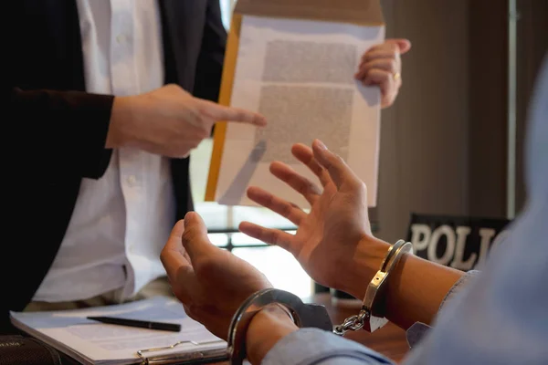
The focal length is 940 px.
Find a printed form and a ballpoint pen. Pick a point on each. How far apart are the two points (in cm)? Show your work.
Printed form: pixel (300, 103), depth ≈ 149.2 cm
Ballpoint pen: pixel (138, 323), depth ≈ 125.9 cm
Offset in the image plane ≈ 38.5 cm
Depth offset = 149.2 - 125.9 = 23.3 cm
Total distance = √(offset in the image plane² + depth offset²) = √(38.5² + 23.3²) = 45.0 cm
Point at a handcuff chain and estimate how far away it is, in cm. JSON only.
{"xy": [352, 323], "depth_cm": 111.4}
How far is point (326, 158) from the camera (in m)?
1.239
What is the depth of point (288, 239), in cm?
131.1
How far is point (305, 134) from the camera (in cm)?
149.2
